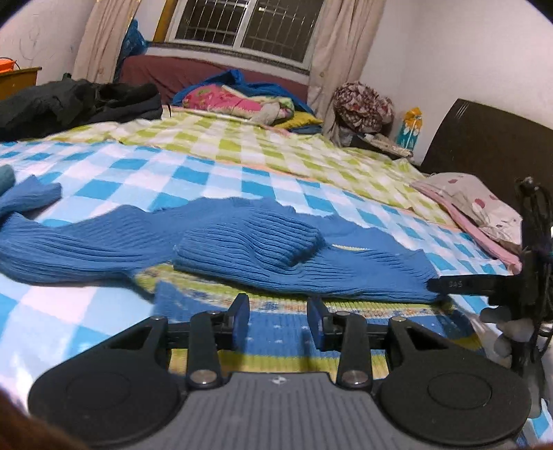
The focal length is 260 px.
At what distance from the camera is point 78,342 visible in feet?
0.37

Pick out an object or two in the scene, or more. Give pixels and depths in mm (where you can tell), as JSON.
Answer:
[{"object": "small blue knit sweater", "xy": [242, 256], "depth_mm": 204}, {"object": "teal cloth", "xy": [5, 177]}, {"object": "blue checked bed cover", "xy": [214, 180], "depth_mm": 398}]

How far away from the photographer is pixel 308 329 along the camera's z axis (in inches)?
7.18

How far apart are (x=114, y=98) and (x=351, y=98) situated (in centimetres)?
165.8

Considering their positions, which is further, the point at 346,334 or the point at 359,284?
the point at 359,284

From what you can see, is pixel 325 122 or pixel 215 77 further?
pixel 325 122

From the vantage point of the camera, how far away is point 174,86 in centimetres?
162.1

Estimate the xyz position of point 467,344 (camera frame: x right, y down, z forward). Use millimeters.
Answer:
(205, 113, 208)

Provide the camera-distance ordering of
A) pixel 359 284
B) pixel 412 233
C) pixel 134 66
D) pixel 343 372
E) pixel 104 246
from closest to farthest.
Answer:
1. pixel 343 372
2. pixel 104 246
3. pixel 359 284
4. pixel 412 233
5. pixel 134 66

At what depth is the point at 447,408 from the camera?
0.134ft

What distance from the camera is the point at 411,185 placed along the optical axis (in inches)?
37.10

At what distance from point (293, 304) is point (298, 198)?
10.38 inches

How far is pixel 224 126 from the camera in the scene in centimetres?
86.0

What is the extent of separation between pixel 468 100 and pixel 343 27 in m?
1.19

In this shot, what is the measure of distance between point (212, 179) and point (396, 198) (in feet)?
1.77

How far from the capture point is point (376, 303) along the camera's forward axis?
0.771 feet

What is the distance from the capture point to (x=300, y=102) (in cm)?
178.3

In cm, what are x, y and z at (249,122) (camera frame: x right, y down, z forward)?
(-13.4, -53.0, 107.0)
